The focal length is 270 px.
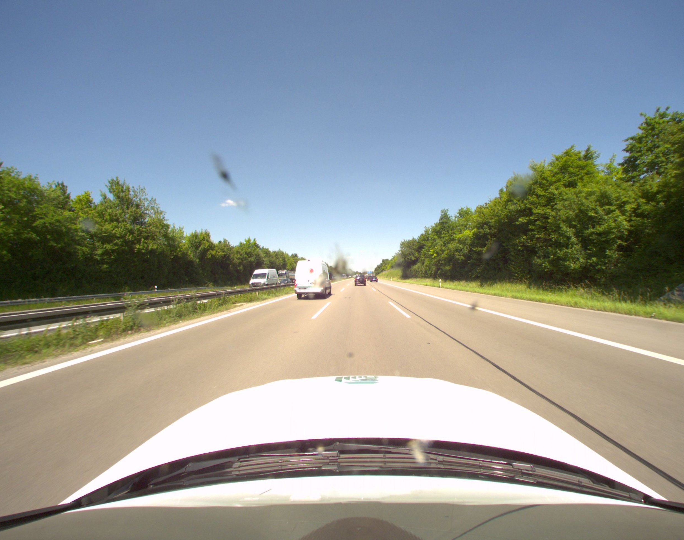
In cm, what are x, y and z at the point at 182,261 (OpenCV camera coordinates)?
(-2652, -131, 4611)

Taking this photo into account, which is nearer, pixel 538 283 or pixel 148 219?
pixel 538 283

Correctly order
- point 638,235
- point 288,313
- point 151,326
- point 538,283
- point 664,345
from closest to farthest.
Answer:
point 664,345, point 151,326, point 288,313, point 638,235, point 538,283

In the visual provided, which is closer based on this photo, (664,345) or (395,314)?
(664,345)

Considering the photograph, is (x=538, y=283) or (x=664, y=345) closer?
(x=664, y=345)

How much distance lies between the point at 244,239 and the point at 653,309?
265 ft

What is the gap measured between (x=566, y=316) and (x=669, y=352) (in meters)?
4.79

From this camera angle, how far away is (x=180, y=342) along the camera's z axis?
6535mm

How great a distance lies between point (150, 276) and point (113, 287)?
5.33 meters

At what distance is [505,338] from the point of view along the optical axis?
241 inches

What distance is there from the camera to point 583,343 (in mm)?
5555

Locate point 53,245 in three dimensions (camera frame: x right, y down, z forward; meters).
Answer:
(-25.55, -2.10, 25.08)

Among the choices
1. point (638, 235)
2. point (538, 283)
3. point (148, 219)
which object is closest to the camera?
point (638, 235)

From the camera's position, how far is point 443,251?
41246 millimetres

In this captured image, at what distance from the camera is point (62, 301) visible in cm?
2410

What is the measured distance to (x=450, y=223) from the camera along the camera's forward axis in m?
39.5

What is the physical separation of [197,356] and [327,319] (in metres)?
4.88

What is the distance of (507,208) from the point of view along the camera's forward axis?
69.5 feet

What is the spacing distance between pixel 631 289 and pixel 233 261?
6771cm

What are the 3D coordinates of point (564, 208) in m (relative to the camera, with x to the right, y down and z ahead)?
(14.05, -3.78, 16.39)

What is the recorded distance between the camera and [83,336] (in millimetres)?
7281

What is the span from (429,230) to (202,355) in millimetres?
58470

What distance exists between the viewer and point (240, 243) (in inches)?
2858
